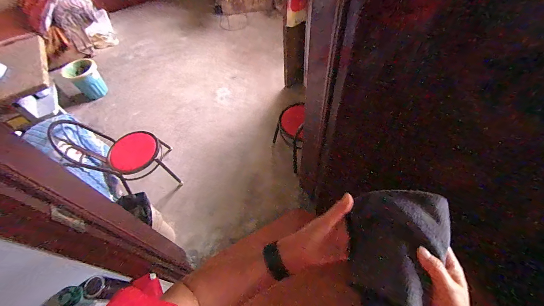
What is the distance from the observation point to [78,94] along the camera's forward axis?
90.28 inches

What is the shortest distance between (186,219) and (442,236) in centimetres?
159.2

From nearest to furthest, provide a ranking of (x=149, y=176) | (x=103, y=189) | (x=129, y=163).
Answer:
(x=103, y=189), (x=129, y=163), (x=149, y=176)

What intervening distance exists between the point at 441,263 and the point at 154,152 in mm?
1576

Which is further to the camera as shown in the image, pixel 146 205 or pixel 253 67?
pixel 253 67

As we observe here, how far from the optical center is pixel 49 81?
1.886 m

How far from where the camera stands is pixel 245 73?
2.416m

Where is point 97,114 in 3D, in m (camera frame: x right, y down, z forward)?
(-1.522, -0.338, 2.195)

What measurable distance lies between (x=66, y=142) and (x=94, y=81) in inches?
48.87

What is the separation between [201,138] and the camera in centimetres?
214.7

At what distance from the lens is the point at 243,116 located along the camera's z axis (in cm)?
224.1

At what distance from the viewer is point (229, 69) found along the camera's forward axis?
8.105ft

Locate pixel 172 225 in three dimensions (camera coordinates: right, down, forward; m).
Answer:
(-0.619, 0.450, 1.571)

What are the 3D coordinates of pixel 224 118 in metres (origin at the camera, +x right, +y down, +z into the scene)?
(-0.427, -0.313, 2.277)

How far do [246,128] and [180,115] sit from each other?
654 millimetres

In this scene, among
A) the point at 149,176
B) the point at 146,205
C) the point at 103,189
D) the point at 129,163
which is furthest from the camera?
the point at 149,176

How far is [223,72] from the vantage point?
246.5 centimetres

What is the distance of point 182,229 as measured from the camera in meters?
1.617

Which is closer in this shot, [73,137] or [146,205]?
[146,205]

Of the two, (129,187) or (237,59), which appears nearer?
(129,187)

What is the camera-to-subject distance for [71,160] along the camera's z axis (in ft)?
4.290

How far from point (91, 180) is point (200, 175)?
68.8cm

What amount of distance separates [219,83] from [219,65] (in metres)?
0.223
